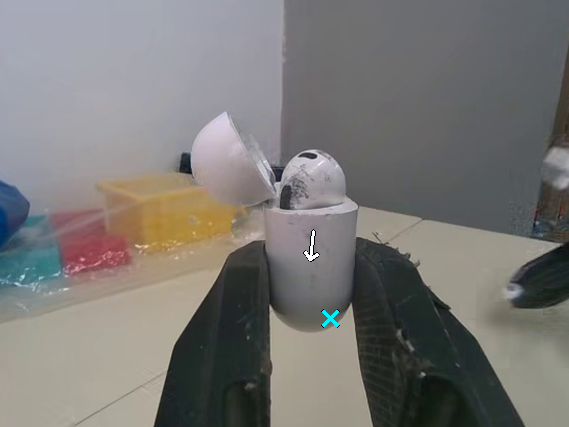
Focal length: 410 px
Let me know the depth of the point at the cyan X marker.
8.6 centimetres
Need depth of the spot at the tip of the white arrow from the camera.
8.2 centimetres
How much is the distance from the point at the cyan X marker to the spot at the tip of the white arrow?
1.5 centimetres
